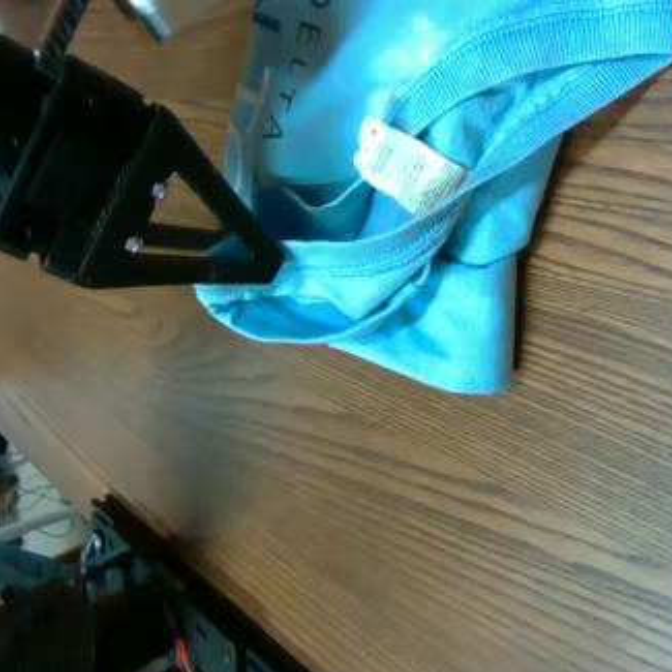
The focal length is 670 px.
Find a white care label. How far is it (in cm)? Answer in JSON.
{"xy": [406, 168], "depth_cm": 26.5}
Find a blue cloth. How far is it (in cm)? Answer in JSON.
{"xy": [484, 73], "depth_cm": 24.7}
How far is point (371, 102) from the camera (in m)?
0.273
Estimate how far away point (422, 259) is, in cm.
27.7
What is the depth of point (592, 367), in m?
0.285
